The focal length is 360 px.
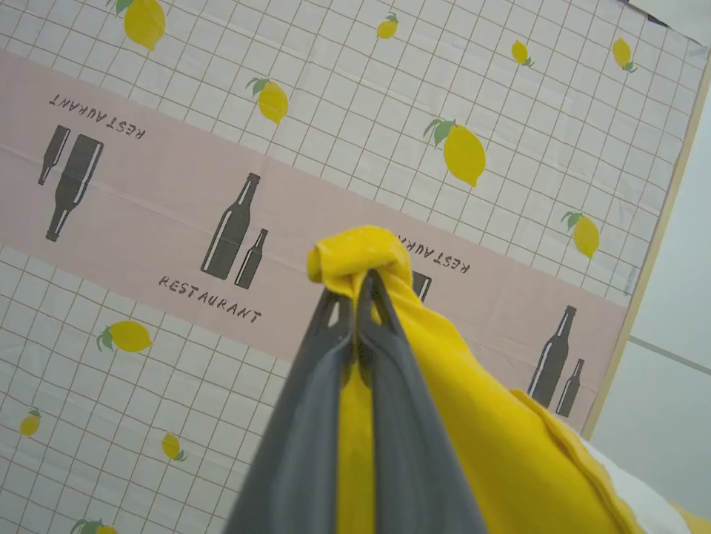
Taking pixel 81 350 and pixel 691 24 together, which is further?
pixel 691 24

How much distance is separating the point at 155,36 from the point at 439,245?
2.005ft

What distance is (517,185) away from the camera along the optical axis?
0.650m

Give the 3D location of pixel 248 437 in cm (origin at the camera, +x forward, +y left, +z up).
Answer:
(61.1, 18.1, -28.5)

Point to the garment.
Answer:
[504,437]

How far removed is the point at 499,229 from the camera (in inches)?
25.32

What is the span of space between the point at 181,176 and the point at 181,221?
0.254 ft

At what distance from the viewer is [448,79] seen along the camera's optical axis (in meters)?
0.640

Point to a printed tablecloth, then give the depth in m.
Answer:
[178, 186], 0.601 m

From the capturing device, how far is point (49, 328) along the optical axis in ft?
1.944

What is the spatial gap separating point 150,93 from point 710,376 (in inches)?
51.52

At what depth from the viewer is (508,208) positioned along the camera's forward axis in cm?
64.5

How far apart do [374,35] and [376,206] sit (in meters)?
0.305

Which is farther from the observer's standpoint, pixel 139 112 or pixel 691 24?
pixel 691 24

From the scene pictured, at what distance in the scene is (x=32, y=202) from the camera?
0.586m

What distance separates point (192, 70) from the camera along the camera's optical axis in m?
0.599

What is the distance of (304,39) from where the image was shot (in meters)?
0.615

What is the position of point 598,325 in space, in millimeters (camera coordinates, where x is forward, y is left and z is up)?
(658, -427, -103)
